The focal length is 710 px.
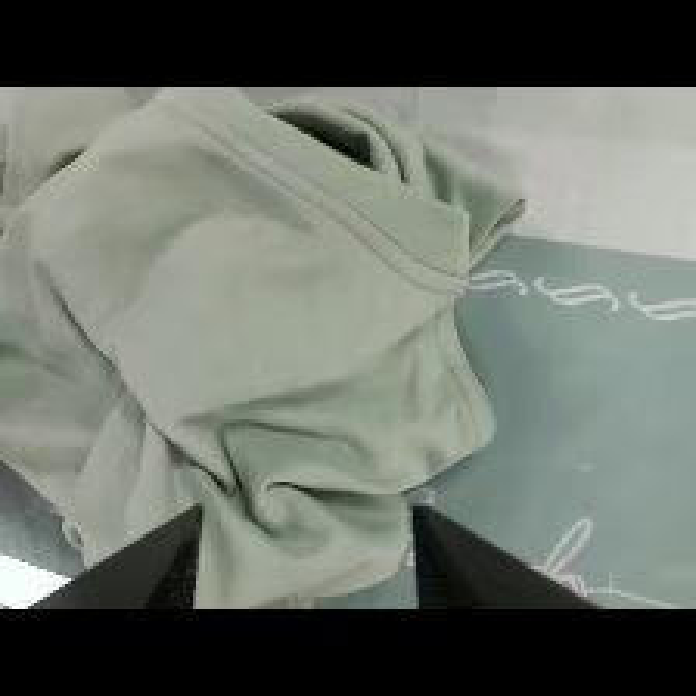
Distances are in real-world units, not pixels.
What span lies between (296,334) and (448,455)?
84mm

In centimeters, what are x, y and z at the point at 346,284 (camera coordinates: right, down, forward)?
(1.7, -4.0, 27.4)

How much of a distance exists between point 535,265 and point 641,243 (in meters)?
0.039

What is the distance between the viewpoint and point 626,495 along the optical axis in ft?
0.934

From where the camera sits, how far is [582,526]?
29.1 centimetres

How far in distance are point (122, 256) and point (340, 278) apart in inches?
3.58

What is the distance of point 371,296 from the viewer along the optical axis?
10.78 inches

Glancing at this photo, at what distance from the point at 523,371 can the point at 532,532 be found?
68 mm

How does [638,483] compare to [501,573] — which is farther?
[638,483]

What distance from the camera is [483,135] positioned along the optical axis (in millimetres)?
290

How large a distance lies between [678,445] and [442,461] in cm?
9.0

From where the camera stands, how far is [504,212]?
0.289 meters

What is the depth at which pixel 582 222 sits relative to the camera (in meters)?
0.281

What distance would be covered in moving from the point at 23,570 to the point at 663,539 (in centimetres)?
31.5

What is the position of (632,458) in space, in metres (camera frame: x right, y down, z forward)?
(0.131, 0.028, 0.283)

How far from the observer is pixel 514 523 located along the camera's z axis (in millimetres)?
301

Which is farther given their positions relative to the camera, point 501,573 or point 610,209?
point 610,209

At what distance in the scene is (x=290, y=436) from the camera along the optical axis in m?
0.289

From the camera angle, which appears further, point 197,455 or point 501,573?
point 197,455

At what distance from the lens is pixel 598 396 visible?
28.5 cm

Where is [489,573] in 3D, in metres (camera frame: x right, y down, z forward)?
(0.039, 0.039, 0.148)
